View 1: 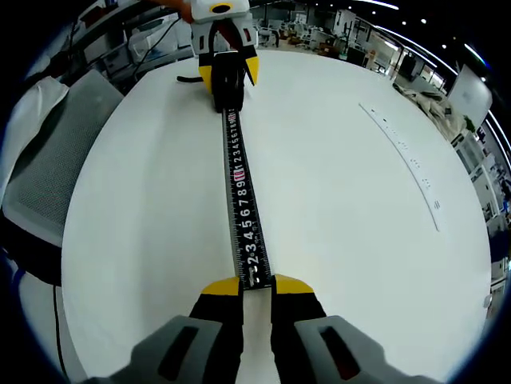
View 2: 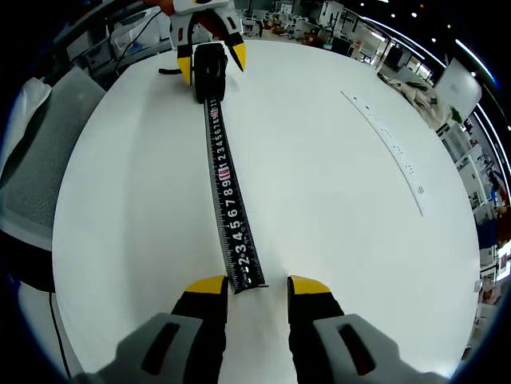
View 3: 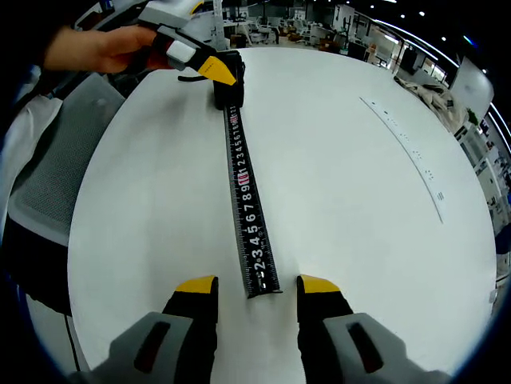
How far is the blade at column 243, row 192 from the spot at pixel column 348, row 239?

110 mm

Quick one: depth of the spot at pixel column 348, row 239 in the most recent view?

142 mm

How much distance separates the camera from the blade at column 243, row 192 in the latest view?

151 mm

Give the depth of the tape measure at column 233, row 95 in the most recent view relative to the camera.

207 mm

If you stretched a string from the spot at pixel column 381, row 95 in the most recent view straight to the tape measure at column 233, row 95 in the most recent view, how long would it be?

408 mm

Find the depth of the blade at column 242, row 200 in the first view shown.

145 mm

